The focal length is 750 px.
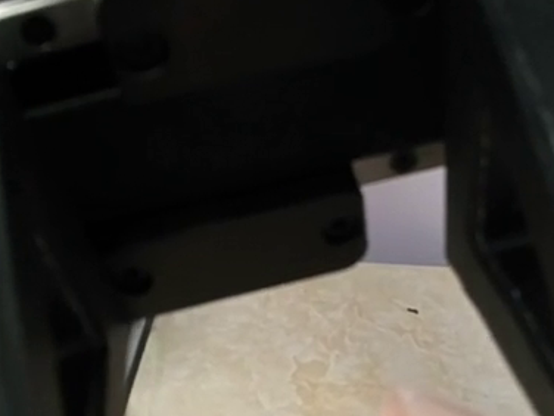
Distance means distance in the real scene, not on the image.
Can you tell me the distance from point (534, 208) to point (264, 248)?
5.8 cm

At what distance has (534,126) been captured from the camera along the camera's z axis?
0.083m

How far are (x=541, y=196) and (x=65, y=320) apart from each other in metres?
0.069

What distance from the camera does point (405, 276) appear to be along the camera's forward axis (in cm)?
71.5

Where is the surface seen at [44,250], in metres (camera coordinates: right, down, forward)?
(-0.031, 0.005, 0.099)

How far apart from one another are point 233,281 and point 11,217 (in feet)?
0.189

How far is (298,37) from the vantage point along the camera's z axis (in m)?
0.108

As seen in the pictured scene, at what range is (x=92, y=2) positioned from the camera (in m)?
0.111

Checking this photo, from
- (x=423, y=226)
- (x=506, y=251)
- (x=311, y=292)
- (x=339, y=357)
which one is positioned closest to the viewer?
(x=506, y=251)

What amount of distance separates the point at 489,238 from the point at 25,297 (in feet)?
0.237

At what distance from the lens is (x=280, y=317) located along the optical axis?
63.5cm

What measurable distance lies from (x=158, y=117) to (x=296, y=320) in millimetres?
528

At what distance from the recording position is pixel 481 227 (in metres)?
0.118

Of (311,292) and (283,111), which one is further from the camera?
(311,292)

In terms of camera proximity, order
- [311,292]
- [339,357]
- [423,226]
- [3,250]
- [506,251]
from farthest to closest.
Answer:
[423,226], [311,292], [339,357], [506,251], [3,250]

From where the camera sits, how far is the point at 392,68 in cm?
12.2

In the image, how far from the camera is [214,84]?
0.117 m

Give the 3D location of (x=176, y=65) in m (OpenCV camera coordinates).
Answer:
(-0.015, -0.021, 0.108)

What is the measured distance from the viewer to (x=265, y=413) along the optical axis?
51.7 cm

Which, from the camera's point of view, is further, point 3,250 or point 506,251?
point 506,251

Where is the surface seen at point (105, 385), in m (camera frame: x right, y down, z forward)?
(-0.026, 0.026, 0.108)

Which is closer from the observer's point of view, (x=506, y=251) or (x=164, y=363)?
(x=506, y=251)

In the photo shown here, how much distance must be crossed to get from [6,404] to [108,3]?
55 millimetres
